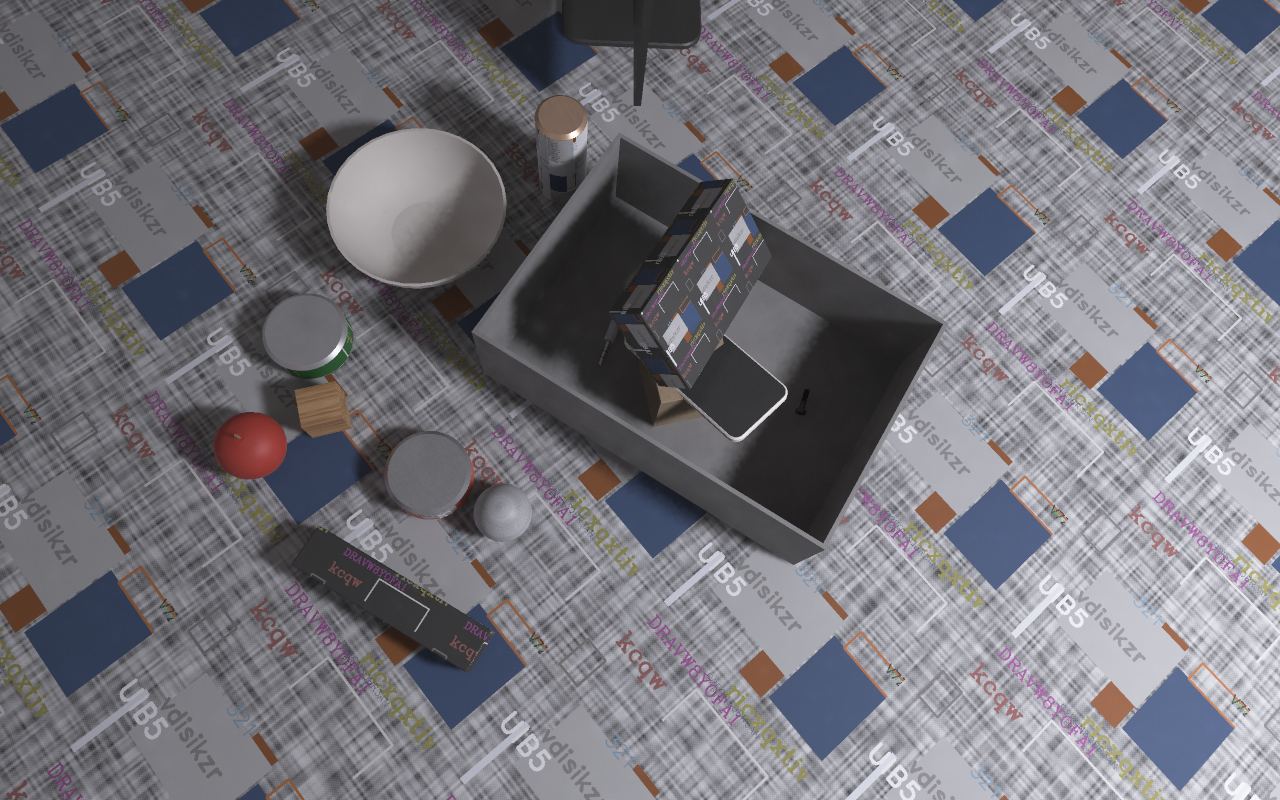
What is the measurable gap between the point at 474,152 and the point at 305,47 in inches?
10.96

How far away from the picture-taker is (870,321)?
932 mm

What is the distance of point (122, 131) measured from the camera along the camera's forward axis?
3.255 feet

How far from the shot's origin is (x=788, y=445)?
36.85 inches

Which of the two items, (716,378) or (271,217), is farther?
(271,217)

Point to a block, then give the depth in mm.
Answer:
(323, 409), 875 mm

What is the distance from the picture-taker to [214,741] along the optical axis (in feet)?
2.681

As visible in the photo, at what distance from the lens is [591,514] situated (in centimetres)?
90.3

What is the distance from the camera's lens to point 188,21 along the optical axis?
1.040 metres

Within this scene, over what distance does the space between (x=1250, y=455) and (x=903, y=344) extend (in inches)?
16.28

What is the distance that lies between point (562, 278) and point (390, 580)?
1.206 feet

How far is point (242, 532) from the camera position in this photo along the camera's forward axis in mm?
874

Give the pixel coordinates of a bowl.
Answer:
[416, 208]

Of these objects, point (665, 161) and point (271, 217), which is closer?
point (665, 161)

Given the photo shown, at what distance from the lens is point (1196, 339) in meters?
1.010

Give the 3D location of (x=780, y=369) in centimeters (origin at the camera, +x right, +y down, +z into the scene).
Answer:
(15.3, -3.3, 96.1)

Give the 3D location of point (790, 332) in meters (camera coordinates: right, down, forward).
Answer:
(0.166, -0.075, 0.974)

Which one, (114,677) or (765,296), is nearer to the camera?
(114,677)

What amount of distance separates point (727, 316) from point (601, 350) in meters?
0.169
